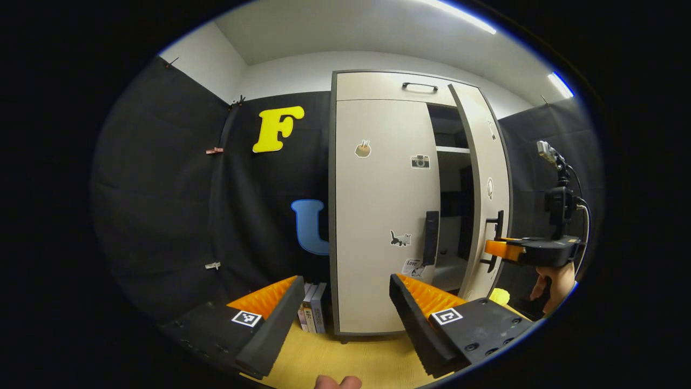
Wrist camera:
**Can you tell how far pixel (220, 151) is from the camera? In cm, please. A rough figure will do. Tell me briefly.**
About 70 centimetres.

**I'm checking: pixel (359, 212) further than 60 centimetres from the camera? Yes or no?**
No

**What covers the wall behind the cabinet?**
Black curtains or cloth

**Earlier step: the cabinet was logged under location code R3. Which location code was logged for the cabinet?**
R3

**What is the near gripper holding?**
Nothing, its jaws are open

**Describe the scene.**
A pale cabinet with a dark frame and a few stickers stands in front of black curtains, with its right door partly open. Open gripper jaws with orange inner surfaces are in the foreground, and a hand holds a second gripper device at the door on the right. A yellow letter F and a blue letter U hang on the black curtain to the left.

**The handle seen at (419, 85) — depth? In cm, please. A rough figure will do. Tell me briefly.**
Its depth is about 38 centimetres.

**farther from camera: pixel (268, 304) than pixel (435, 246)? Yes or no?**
No

